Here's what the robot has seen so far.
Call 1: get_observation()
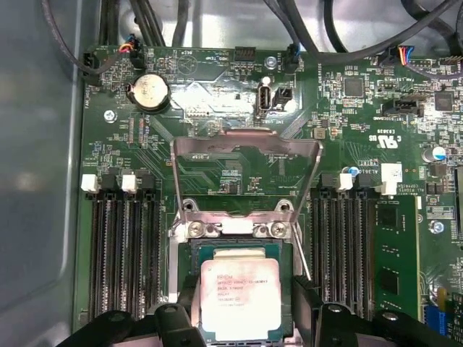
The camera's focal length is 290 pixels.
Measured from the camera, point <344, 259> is 0.165 meters away.
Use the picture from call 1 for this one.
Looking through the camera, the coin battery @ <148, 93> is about 0.164 meters away.
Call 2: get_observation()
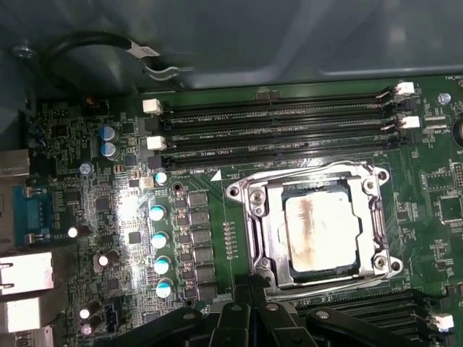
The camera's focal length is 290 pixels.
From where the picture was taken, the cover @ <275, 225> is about 0.164 meters away.
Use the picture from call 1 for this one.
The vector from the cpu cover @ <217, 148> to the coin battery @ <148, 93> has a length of 0.050 meters.
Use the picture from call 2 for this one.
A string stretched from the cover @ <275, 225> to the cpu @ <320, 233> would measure 0.026 meters.
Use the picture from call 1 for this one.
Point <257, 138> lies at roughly 0.169 meters from the camera.
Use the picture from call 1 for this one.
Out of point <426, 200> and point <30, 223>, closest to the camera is point <30, 223>.
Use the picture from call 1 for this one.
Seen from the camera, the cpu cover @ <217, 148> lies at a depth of 0.169 meters.
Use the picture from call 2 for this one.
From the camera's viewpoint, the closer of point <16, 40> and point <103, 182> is point <16, 40>.
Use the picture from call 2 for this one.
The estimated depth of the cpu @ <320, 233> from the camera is 0.164 meters.
